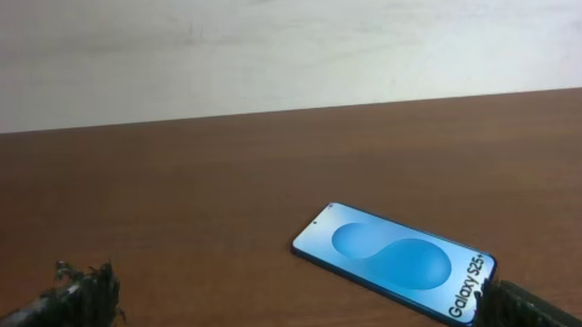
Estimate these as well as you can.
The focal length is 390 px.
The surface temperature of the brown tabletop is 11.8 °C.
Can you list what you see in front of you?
A phone-like slab marked Galaxy S25 lies on a brown wooden surface, with a pale wall behind and dark gripper tips at the bottom edges.
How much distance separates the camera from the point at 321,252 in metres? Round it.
0.34
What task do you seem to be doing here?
Reaching for an item to pick up
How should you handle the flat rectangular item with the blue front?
Grip it gently by its long side edges and avoid pressing on or scratching its front face.
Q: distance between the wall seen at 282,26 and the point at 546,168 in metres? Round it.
0.39
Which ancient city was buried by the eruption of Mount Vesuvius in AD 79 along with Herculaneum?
Pompeii
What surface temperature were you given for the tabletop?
11.8 °C
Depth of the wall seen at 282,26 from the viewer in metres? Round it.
0.57
